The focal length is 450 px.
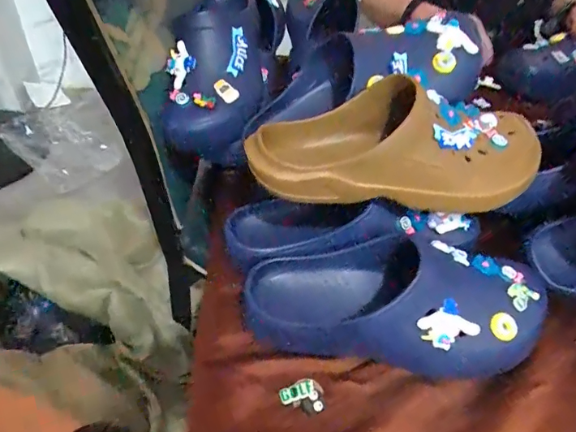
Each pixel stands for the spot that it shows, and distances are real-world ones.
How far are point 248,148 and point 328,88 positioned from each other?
0.179 meters

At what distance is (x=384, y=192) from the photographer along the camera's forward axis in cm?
42.9

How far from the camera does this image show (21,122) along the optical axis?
149.1 cm

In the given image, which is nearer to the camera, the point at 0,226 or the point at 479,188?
the point at 479,188

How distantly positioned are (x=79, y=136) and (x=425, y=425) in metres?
1.393

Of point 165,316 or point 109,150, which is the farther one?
point 109,150

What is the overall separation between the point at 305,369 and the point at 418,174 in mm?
208

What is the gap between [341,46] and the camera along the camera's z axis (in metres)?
0.518

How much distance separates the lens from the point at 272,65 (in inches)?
28.09

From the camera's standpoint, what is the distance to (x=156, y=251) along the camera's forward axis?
1082mm

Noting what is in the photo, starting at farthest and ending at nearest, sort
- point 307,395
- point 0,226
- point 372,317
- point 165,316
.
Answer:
1. point 0,226
2. point 165,316
3. point 372,317
4. point 307,395

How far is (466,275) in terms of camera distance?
1.428 feet

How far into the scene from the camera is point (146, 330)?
0.859 meters

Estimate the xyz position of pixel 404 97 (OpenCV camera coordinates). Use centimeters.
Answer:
(11.6, -11.7, 44.9)

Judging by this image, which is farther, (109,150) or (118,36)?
(109,150)

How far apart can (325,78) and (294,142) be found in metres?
0.130

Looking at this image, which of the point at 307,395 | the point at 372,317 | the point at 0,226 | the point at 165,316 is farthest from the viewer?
the point at 0,226

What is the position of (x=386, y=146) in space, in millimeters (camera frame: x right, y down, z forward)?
(87, -61, 398)

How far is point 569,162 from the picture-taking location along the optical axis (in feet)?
1.662

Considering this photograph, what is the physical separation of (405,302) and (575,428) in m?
0.179

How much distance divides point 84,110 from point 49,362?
105.7 cm

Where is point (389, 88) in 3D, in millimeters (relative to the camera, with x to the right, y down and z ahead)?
(100, -125, 445)

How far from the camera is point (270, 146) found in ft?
1.473
